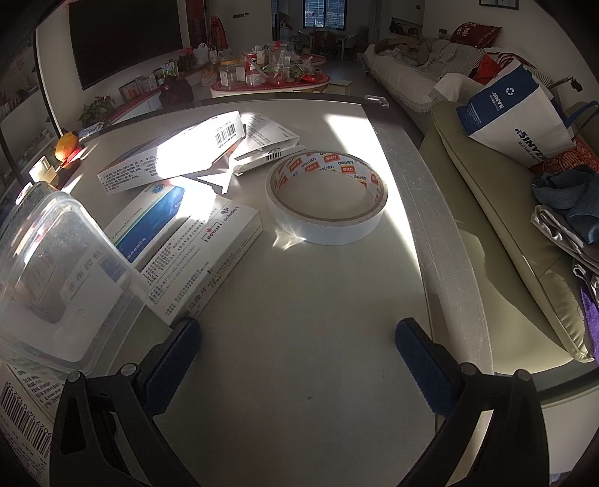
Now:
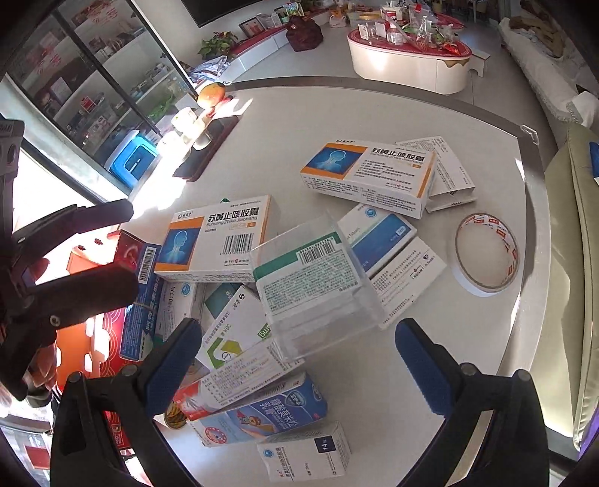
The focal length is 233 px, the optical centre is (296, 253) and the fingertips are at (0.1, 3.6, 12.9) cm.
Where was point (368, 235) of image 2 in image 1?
[149, 212]
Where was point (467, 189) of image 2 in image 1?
[287, 140]
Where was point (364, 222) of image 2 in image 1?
[147, 201]
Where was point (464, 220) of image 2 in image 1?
[286, 165]
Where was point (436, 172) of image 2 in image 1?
[246, 136]
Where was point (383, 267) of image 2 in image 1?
[166, 240]
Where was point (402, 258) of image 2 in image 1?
[192, 222]
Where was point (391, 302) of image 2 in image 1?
[175, 280]
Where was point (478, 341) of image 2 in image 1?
[359, 307]
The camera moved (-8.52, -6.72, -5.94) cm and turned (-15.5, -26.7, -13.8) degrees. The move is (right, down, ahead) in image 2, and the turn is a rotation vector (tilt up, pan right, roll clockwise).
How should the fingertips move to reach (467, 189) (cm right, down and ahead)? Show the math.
Match in image 1: (287, 140)
Lens distortion: significant, but it mostly cancels in the depth
Without the rotation = (287, 140) rotated by (15.5, 26.7, 13.8) degrees = (463, 39)
Disparity in y = 39 - 189 = -150 px
Pixels from centre = 39 - 253 = -214 px
Depth = (focal length * move down - pixels from centre * move ahead) / disparity = (233 * (-6.72) - (-214) * (-5.94)) / (-150) = (-1565.76 - 1271.16) / (-150) = -2836.92 / (-150) = 18.9 cm
Right of the camera ≈ 17.9 cm
Down from the camera ≈ -6.7 cm
Offset = (right, down, depth) - fingertips = (17.9, -6.7, 18.9) - (0.1, 3.6, 12.9) = (17.8, -10.3, 6.0) cm
Would closing now pinch that exact spot? no
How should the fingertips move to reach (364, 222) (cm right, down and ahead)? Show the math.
Match in image 1: (147, 201)
Lens distortion: too large to triangulate
Depth by eye ≈ 21.4 cm
Right of the camera ≈ 6.4 cm
Down from the camera ≈ -2.9 cm
Offset = (right, down, depth) - fingertips = (6.4, -2.9, 21.4) - (0.1, 3.6, 12.9) = (6.3, -6.5, 8.5) cm
Would closing now pinch that exact spot? no
